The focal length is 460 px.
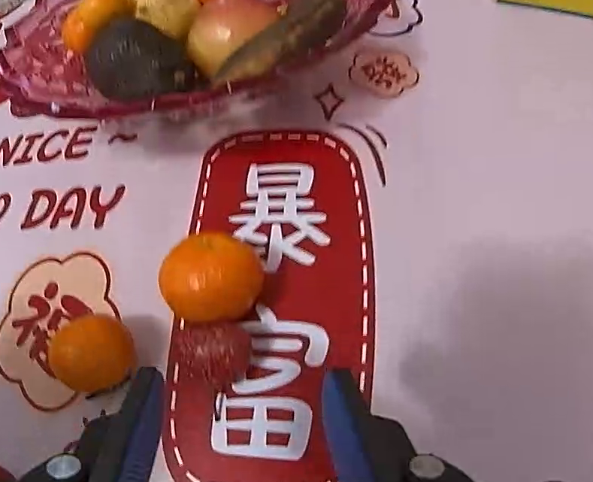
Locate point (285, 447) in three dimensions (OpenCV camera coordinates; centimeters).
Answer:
(-0.3, 8.8, 18.2)

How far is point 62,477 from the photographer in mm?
67

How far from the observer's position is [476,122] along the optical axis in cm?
27.7

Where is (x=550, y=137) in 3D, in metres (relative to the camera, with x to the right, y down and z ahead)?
(0.171, -0.070, 0.269)

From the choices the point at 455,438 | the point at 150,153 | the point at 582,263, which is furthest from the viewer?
the point at 150,153

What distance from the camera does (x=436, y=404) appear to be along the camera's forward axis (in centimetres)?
18.8

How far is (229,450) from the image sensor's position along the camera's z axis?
0.18m

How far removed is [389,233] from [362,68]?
0.457 ft

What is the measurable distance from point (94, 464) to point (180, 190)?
0.20m

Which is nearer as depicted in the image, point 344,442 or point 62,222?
point 344,442

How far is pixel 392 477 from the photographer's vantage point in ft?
0.25

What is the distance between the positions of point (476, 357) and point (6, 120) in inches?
14.79

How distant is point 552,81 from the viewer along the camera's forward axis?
300 millimetres

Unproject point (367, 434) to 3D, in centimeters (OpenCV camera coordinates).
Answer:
(1.6, 4.1, 9.1)

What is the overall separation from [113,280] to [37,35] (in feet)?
0.68

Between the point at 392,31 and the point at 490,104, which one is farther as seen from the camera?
the point at 392,31

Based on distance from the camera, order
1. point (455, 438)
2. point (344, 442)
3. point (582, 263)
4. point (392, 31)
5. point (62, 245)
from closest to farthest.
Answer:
point (344, 442) → point (455, 438) → point (582, 263) → point (62, 245) → point (392, 31)

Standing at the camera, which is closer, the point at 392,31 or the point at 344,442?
the point at 344,442

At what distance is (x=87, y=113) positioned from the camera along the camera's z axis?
203 mm

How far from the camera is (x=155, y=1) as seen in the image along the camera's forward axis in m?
0.27

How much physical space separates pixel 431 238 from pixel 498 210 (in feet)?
0.15

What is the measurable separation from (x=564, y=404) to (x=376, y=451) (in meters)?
0.15

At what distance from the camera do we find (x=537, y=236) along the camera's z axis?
23.0cm
